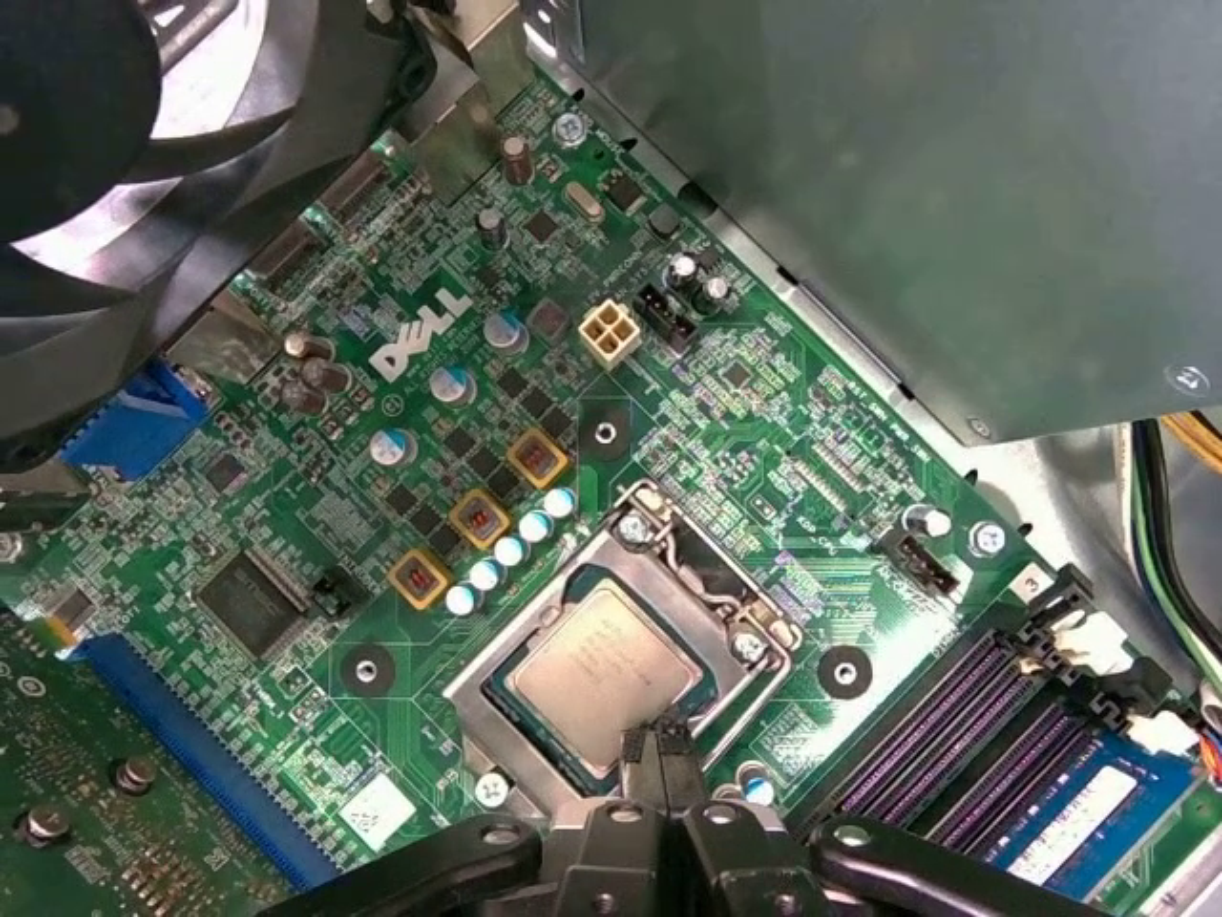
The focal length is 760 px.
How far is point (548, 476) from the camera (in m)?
0.164
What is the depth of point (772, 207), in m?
0.162
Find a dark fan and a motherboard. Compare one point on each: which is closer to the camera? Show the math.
Dark fan: at (86, 65), depth ≈ 7.9 cm
Motherboard: at (524, 486), depth ≈ 17.0 cm
Compare the depths: 7.9 < 17.0
Answer: dark fan
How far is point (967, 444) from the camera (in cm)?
17.7
